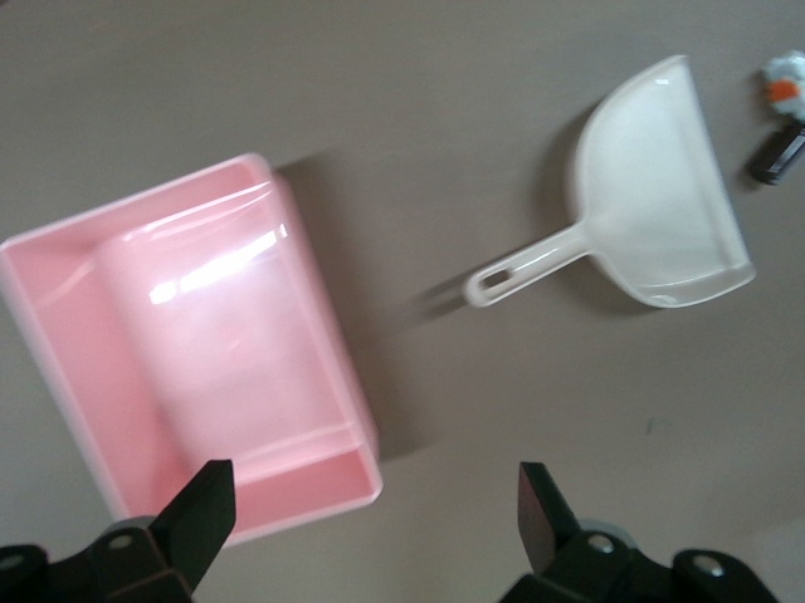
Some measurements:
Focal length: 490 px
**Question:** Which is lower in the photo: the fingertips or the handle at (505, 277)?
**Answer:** In the photo, the fingertips appear lower than the handle at (505, 277).

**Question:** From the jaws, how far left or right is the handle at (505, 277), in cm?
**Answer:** Roughly 11.2 centimetres to the right.

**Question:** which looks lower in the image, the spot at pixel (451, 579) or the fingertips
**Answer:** The spot at pixel (451, 579) is lower in the image.

